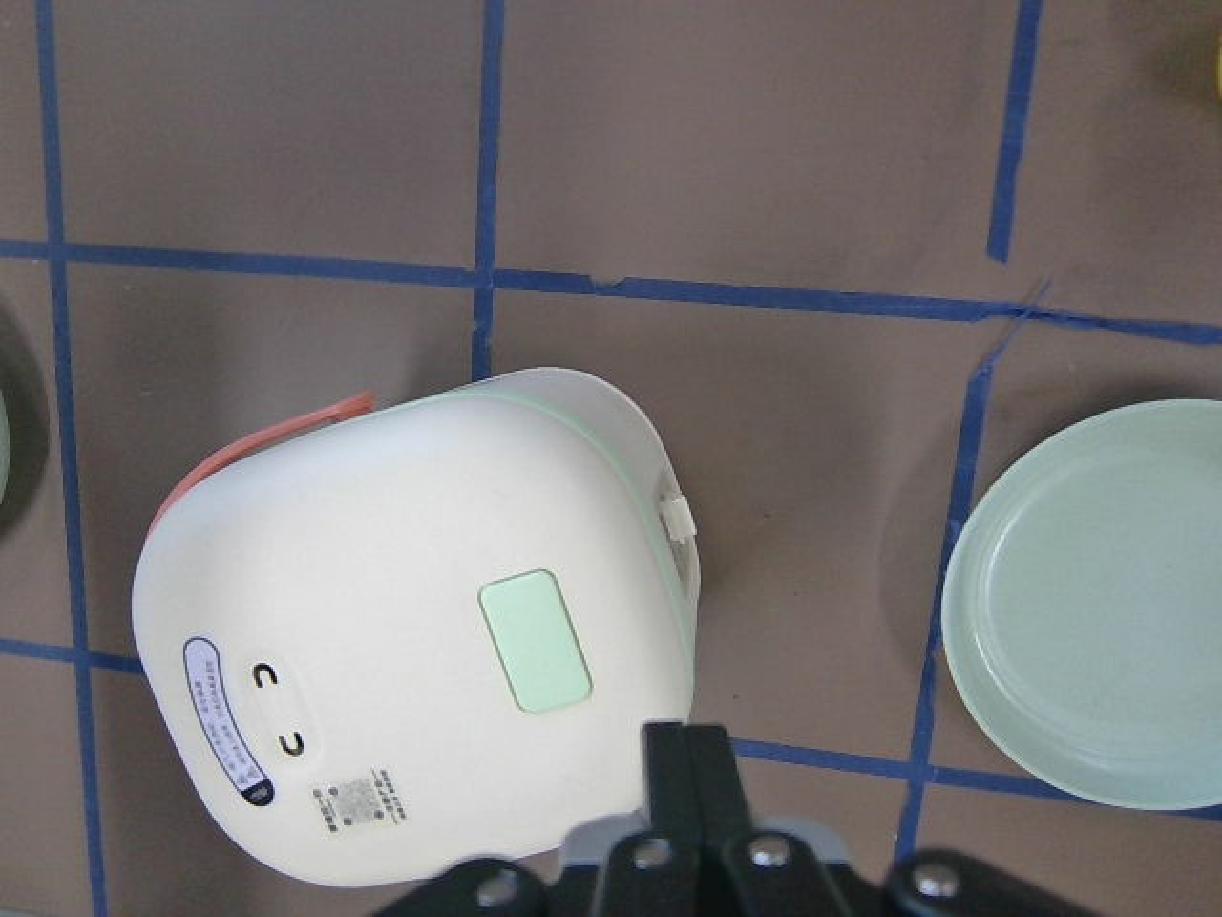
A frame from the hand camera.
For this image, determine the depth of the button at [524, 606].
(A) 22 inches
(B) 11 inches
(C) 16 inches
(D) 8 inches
B
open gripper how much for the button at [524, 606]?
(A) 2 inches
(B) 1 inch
B
